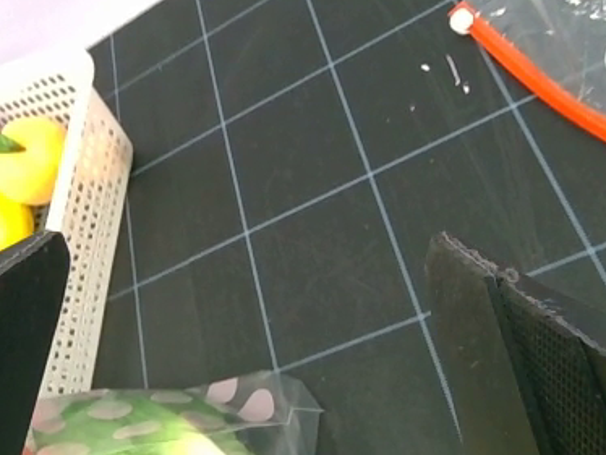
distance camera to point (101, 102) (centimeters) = 48.3
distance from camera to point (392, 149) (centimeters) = 44.9
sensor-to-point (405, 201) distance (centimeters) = 43.1
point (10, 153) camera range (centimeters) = 51.2
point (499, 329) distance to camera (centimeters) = 11.0
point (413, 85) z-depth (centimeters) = 46.0
